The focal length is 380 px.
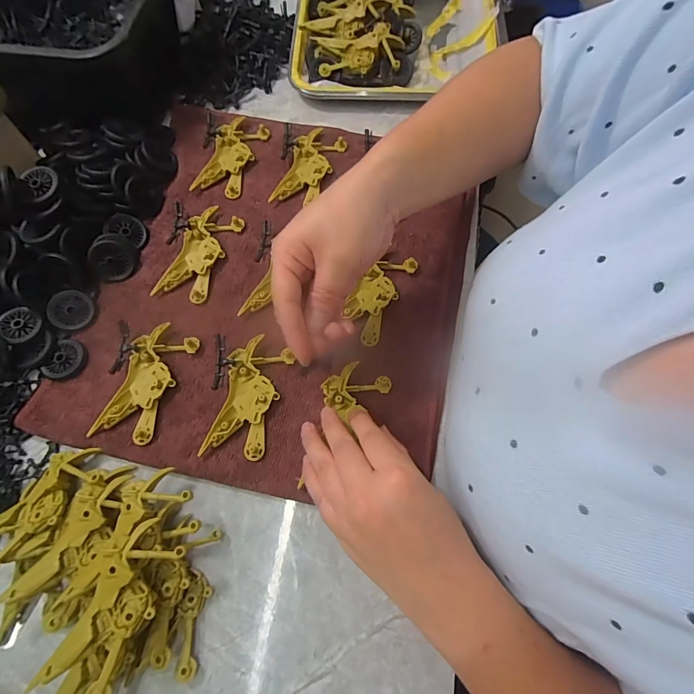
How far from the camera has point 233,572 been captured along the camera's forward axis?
0.29 meters

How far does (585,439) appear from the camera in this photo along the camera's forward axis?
19.5cm

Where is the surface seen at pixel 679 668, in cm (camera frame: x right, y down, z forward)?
(13.6, 13.2, 15.8)

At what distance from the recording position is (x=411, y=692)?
0.26m

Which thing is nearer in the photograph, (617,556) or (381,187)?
(617,556)

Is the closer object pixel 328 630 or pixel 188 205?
pixel 328 630

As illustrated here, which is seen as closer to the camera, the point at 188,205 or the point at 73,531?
the point at 73,531

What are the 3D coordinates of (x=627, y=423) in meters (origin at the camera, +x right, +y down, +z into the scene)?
(0.132, 0.036, 0.181)

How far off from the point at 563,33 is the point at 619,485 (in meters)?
0.32

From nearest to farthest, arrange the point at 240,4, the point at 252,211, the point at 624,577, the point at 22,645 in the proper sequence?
the point at 624,577 → the point at 22,645 → the point at 252,211 → the point at 240,4

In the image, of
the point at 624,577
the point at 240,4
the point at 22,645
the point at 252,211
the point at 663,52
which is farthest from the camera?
the point at 240,4

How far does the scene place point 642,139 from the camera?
0.725 feet

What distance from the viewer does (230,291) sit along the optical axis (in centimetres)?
36.6

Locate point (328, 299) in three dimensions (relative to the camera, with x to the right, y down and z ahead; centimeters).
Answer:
(-1.3, -3.2, 26.0)

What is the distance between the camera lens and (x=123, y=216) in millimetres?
377

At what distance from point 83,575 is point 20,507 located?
7.9 centimetres

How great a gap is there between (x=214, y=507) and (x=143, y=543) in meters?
0.05

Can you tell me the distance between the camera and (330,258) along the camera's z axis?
0.24 metres

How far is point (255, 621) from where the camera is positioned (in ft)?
0.91

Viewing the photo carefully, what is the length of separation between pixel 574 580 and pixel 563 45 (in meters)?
0.35

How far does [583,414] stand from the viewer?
0.650ft

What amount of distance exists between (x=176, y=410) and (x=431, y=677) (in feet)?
0.90
